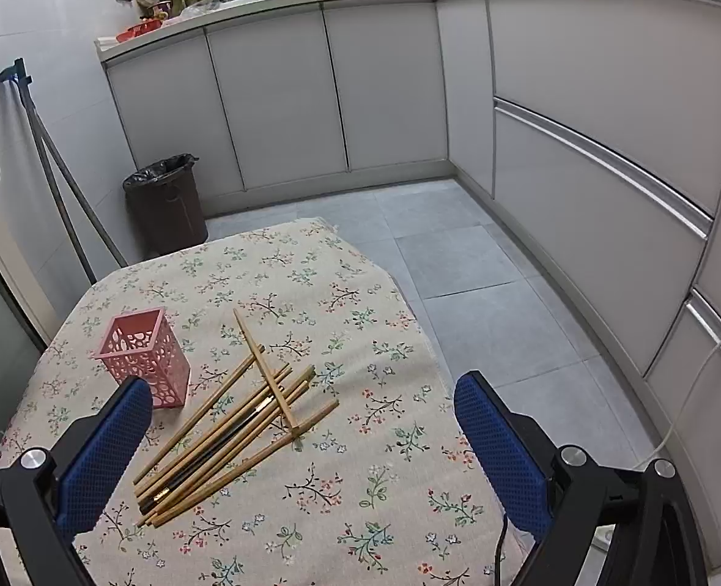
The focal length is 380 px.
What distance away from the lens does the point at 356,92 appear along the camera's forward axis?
47.84 inches

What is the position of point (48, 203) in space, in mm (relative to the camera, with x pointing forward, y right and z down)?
(697, -786, -224)

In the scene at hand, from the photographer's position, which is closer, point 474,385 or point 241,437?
point 474,385

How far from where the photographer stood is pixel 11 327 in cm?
45.9

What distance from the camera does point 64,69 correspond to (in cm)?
71.6

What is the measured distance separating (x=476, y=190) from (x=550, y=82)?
0.606m

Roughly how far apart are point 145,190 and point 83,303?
1.927ft

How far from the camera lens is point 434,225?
121.3 centimetres

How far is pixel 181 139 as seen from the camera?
1.200m

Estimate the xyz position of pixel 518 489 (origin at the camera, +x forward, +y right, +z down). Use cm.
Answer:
(7.8, 4.0, 4.8)

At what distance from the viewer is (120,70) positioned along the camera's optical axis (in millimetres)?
977

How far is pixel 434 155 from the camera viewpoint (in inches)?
55.91

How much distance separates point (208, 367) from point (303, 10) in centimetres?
117.8

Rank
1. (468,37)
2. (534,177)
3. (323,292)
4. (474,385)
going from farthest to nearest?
1. (468,37)
2. (534,177)
3. (323,292)
4. (474,385)

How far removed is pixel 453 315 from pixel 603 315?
361 mm

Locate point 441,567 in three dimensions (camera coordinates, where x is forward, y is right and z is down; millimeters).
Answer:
(252, 78, 230)

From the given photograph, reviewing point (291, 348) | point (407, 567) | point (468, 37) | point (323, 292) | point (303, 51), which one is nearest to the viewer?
point (407, 567)

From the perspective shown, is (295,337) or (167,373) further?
(295,337)

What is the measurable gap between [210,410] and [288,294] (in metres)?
0.212

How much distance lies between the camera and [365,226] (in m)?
1.257

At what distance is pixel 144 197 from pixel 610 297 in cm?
133.2

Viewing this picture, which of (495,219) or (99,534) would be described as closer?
(99,534)

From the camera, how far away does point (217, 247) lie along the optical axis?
0.672 m
